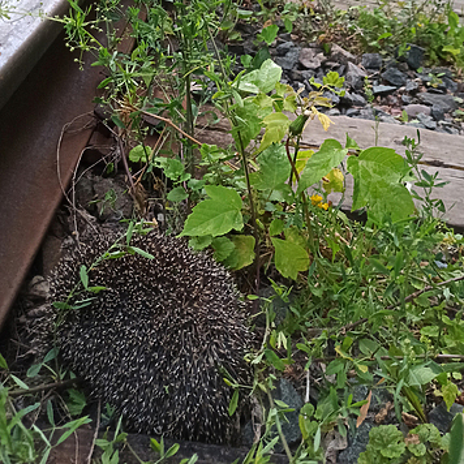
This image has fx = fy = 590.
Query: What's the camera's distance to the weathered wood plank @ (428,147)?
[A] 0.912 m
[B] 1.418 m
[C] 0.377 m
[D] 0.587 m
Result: A
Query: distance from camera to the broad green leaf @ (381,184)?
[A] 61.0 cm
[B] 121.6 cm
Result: A
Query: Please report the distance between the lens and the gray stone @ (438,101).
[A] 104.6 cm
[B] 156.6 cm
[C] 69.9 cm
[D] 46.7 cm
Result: A
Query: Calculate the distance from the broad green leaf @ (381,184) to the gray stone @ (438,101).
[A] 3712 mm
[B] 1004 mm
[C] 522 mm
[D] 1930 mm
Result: C
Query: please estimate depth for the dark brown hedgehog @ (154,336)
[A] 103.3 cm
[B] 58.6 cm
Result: B
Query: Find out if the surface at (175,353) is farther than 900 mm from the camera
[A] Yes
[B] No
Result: B
